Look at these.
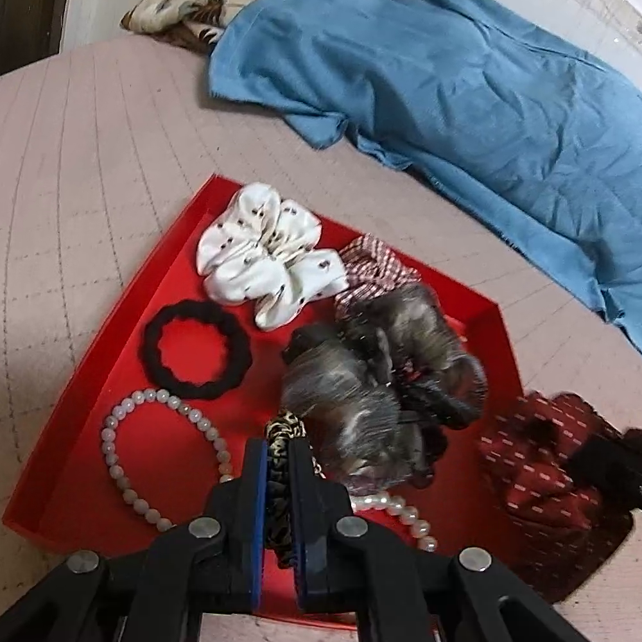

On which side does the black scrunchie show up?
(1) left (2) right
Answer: (1)
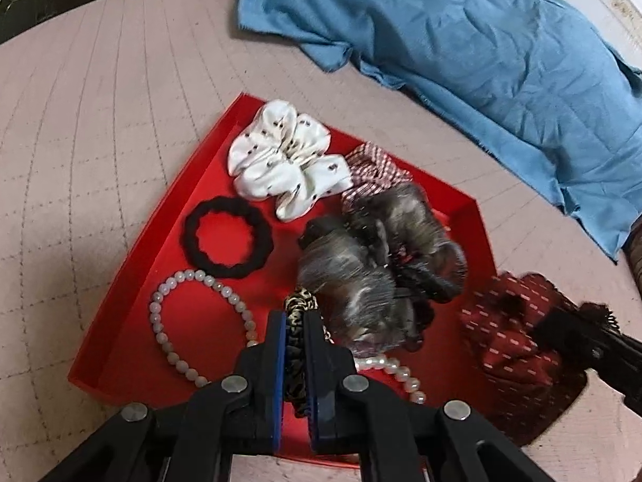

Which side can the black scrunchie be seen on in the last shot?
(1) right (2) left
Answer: (2)
